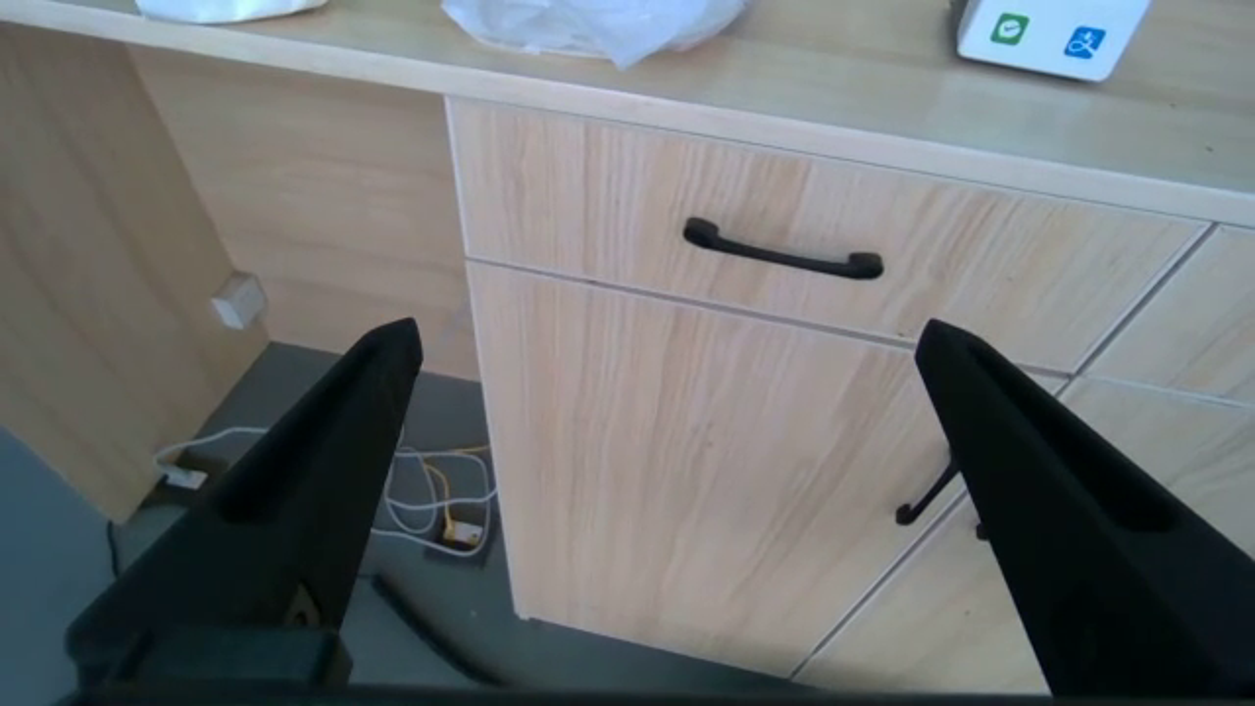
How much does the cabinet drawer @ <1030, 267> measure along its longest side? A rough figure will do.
0.41 m
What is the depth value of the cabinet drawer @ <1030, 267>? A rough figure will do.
0.38 m
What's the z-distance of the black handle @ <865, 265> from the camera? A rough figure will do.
0.39 m
